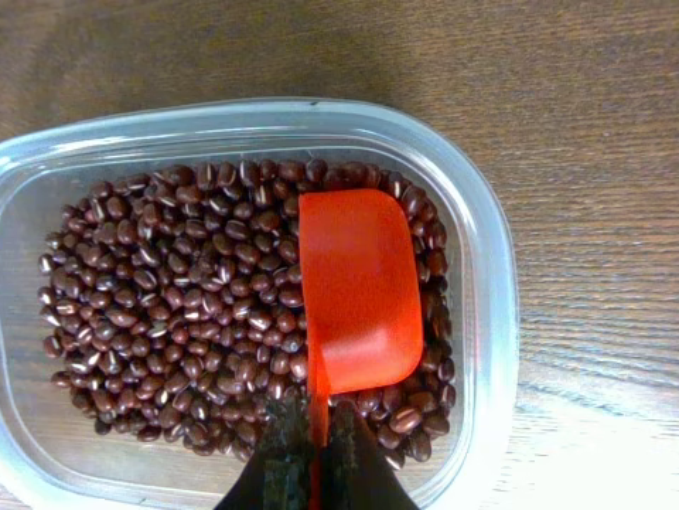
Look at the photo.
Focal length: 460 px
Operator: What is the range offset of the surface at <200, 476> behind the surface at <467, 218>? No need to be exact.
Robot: 5 centimetres
